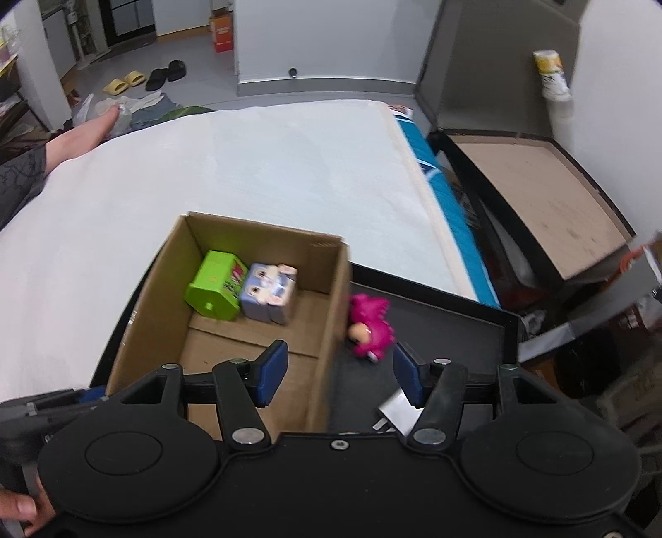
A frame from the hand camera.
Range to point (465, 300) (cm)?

Around 31 centimeters.

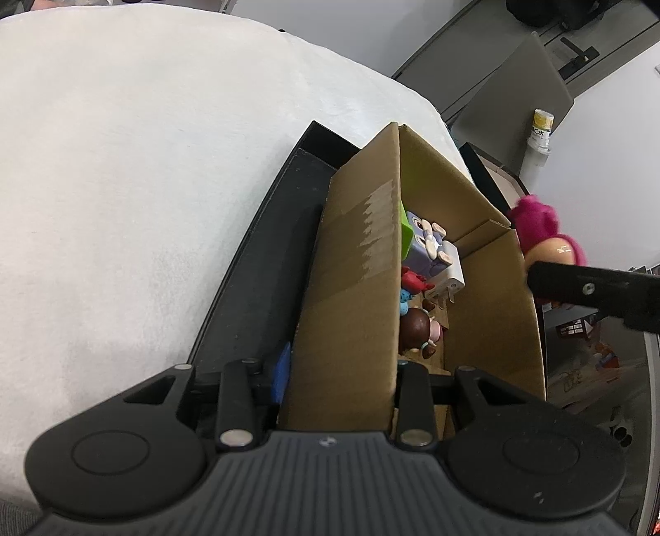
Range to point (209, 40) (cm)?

Around 28 centimeters.

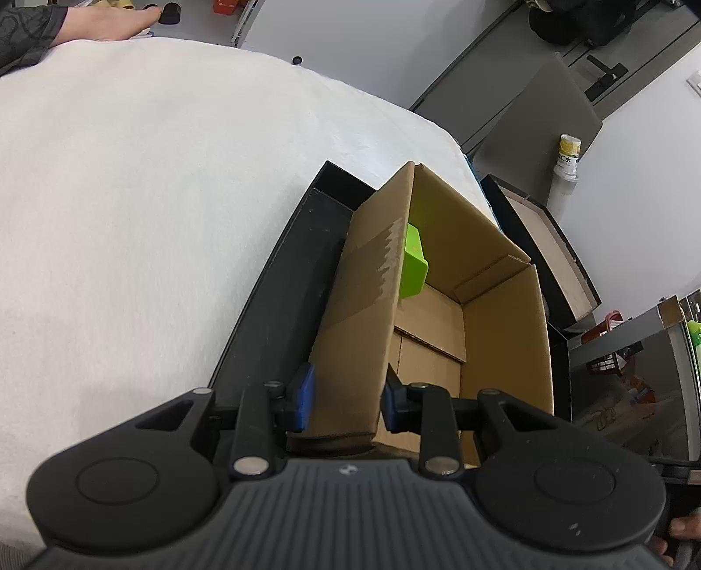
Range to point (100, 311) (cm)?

Around 16 centimeters.

